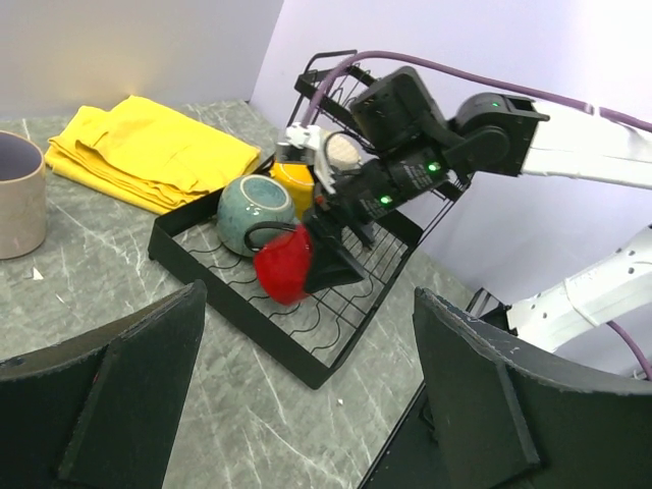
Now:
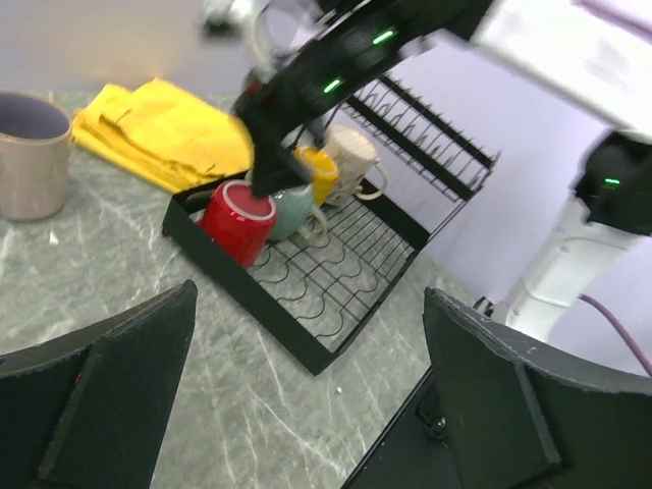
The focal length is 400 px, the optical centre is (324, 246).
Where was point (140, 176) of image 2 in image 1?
[122, 199]
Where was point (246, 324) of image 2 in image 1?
[241, 343]
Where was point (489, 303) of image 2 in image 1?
[488, 294]
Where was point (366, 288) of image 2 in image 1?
[361, 293]
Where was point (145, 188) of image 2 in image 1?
[128, 212]
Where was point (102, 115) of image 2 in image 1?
[78, 140]
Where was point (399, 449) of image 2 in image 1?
[405, 457]
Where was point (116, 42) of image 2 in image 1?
[87, 62]
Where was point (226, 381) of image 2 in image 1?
[225, 405]
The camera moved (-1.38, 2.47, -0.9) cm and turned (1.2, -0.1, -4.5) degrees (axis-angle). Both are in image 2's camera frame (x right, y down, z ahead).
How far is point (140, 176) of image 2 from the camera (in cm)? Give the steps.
In image 1: (122, 199)
Lens distortion: small
Without the rotation = (122, 199) rotated by (-1.2, 0.1, 4.5) degrees = (127, 192)
Parallax in y = 192 - 176 = 16 px
Pixels from centre = 192 - 246 = -54 px
Depth = (focal length × move down - pixels from centre × move ahead) / parallax = (400 × 2.47 - (-54) × (-0.9)) / 16 = (988 - 48.6) / 16 = 939.4 / 16 = 58.7 cm
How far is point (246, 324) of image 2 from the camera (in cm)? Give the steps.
In image 1: (241, 343)
Lens distortion: small
Without the rotation = (241, 343) rotated by (-1.2, 0.1, 4.5) degrees = (234, 345)
Parallax in y = 345 - 324 = 21 px
Pixels from centre = 345 - 246 = 99 px
Depth = (focal length × move down - pixels from centre × move ahead) / parallax = (400 × 2.47 - 99 × (-0.9)) / 21 = (988 - (-89.1)) / 21 = 1077.1 / 21 = 51.3 cm
